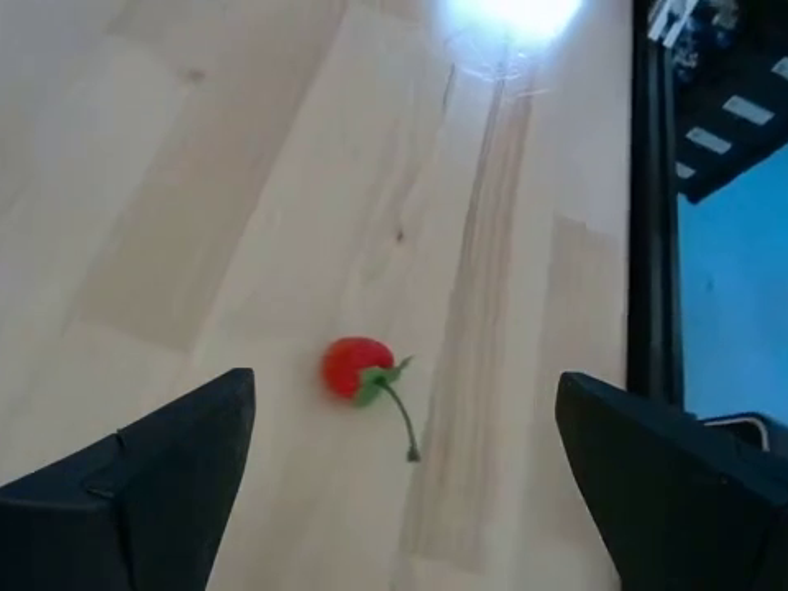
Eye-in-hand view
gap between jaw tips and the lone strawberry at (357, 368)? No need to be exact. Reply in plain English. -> 9 cm from the fingertips.
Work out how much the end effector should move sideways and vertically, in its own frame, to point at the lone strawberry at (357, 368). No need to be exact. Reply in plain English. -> Shift 1 cm left and 4 cm down.
